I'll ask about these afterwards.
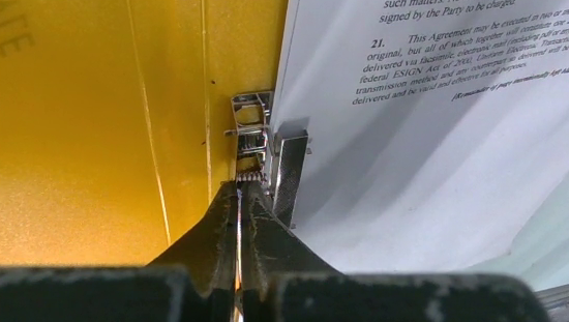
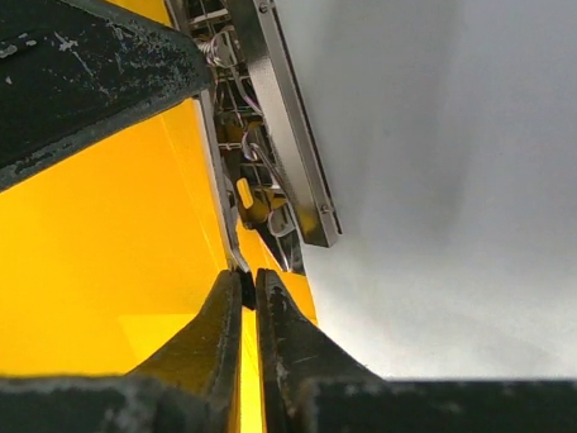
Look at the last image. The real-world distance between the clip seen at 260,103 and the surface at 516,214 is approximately 6.5cm.
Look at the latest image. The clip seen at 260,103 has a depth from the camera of 13.7cm.
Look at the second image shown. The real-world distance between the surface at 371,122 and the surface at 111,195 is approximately 10.0cm.
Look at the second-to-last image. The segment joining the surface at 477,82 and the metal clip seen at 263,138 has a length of 9.1cm.
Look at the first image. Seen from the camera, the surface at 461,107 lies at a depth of 18.6cm.
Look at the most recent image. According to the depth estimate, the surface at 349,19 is 11.3cm from the camera.
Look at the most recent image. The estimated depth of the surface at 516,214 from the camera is 11.1cm.
